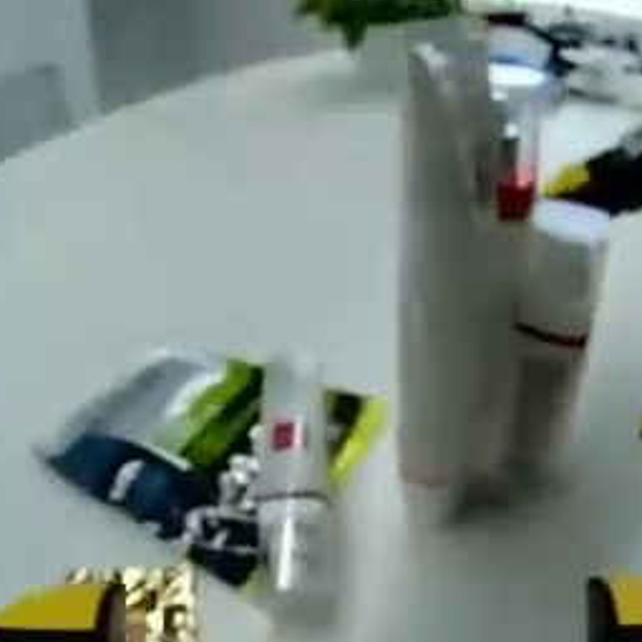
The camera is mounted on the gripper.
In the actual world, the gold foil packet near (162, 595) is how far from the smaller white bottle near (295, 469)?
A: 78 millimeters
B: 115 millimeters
A
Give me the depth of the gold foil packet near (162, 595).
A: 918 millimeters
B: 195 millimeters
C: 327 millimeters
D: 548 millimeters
B
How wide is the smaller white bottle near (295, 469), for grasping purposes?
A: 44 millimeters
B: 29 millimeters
B
